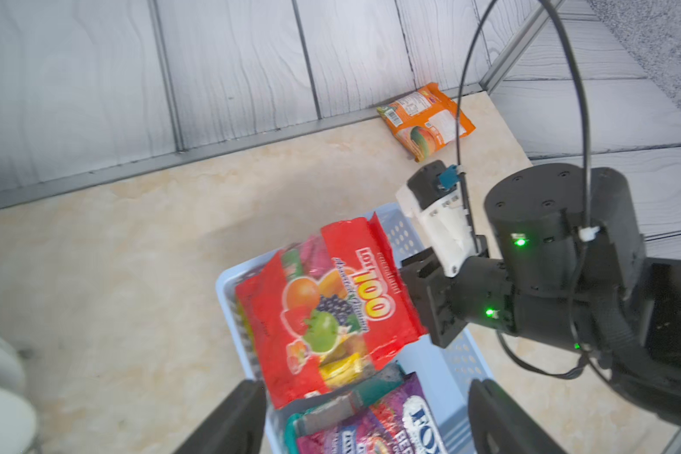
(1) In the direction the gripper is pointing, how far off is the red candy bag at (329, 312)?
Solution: 16.7 centimeters.
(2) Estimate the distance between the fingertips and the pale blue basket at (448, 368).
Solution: 37.8 centimeters.
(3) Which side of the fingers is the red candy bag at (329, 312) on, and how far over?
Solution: Left: 3.0 centimeters.
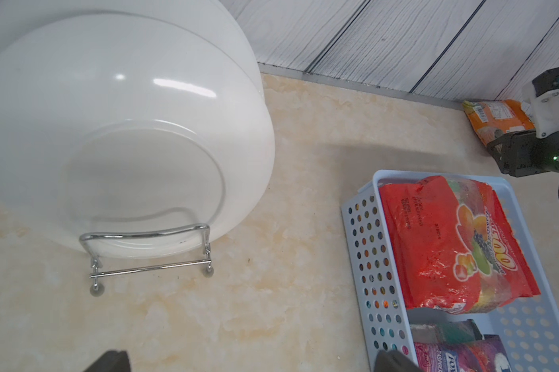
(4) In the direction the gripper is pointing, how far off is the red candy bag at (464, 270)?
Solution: 15.4 centimeters.
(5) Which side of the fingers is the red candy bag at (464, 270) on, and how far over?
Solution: Right: 22.5 centimeters.
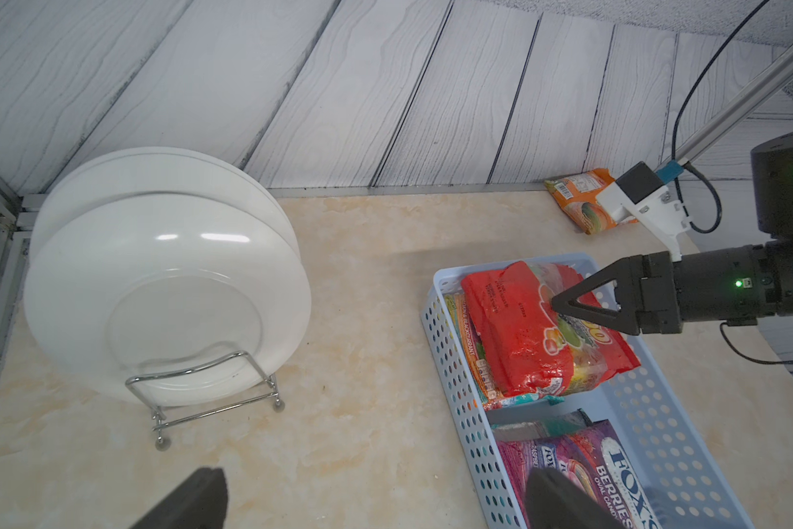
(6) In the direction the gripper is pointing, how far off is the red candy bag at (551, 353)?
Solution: 20.4 centimeters.
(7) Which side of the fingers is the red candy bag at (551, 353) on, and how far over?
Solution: Right: 18.6 centimeters.
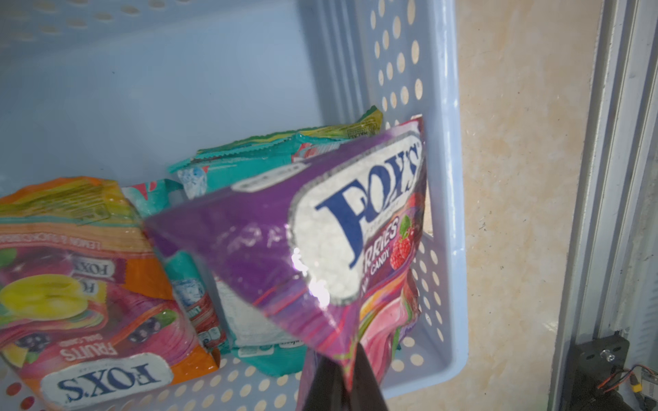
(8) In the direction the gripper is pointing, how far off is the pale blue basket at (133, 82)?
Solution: 10.8 centimeters.
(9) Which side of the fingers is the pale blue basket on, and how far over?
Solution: Left: 13.2 centimeters.
